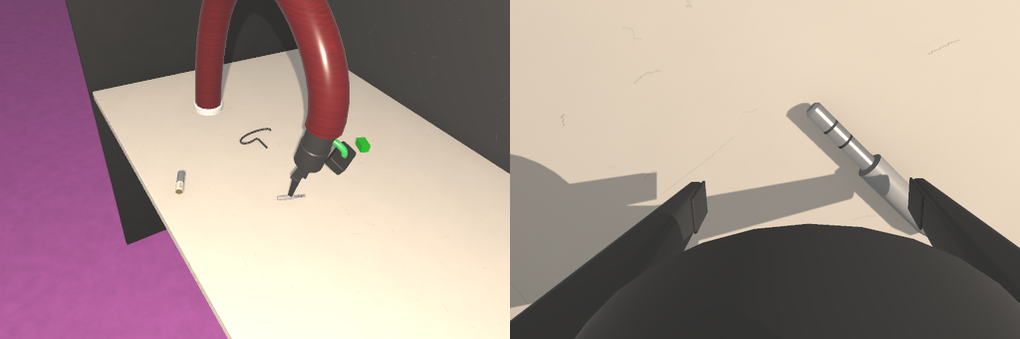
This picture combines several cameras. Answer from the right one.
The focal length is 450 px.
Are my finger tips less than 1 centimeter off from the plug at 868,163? no
